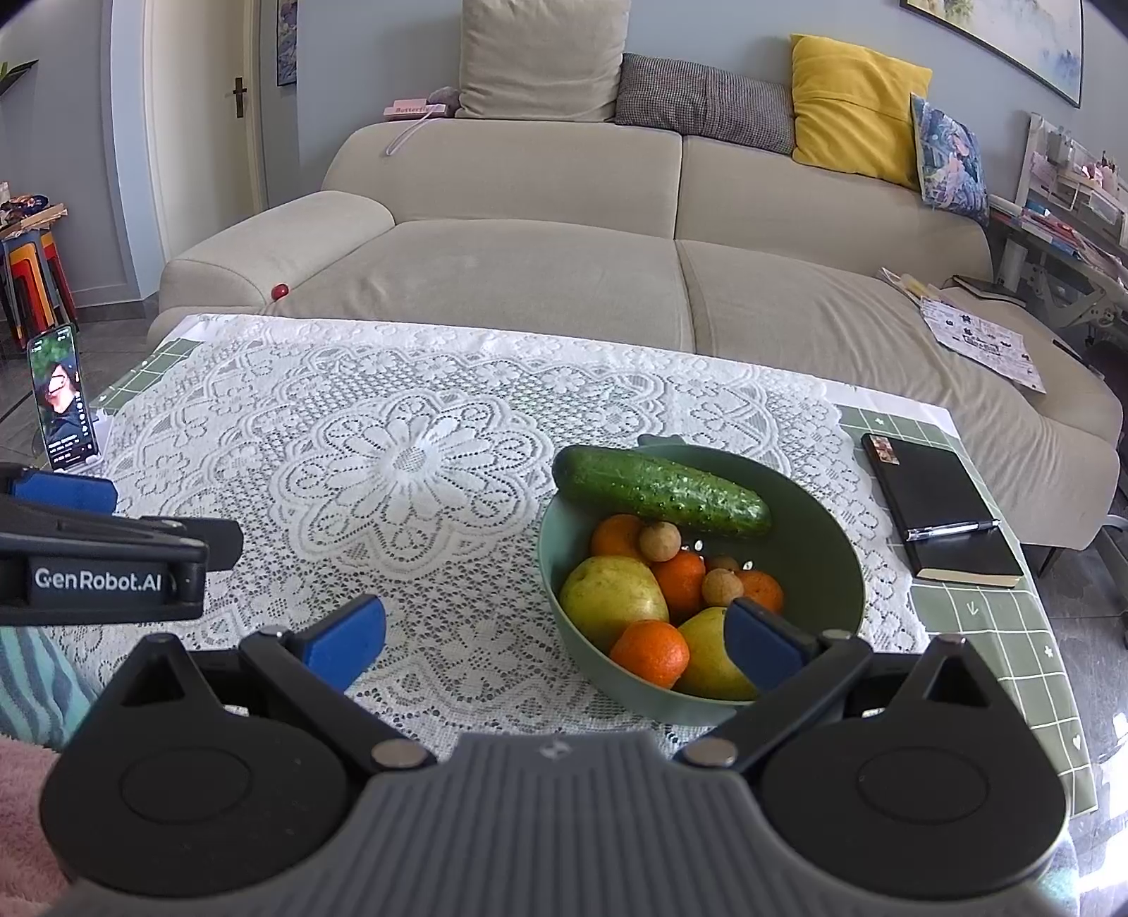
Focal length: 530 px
<question>Where in the image do you see a cucumber, and how far from the camera (in inches)? If something is missing from the image, reply "n/a".</question>
<answer><660, 491>, 12in</answer>
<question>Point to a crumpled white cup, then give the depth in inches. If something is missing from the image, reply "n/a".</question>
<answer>n/a</answer>
<question>Where in the image can you see the green bowl? If something is missing from the image, reply "n/a".</question>
<answer><832, 565></answer>
<question>Do you see a yellow fruit anywhere?</question>
<answer>Yes.</answer>
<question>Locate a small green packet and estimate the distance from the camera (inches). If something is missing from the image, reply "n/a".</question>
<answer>n/a</answer>
